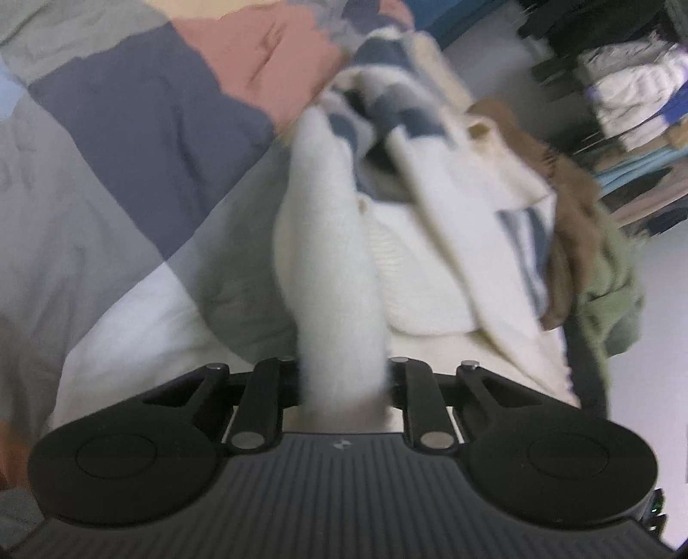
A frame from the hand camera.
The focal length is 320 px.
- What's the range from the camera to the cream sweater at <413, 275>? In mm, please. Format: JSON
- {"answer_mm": 281}
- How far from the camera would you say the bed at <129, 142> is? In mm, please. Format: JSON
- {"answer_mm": 171}
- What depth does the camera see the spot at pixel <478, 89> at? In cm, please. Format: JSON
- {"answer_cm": 197.6}
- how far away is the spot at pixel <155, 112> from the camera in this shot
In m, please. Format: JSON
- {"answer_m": 0.192}
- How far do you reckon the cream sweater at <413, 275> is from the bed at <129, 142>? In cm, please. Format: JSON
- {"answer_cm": 25.3}
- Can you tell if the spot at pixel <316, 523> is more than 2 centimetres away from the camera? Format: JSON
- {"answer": true}
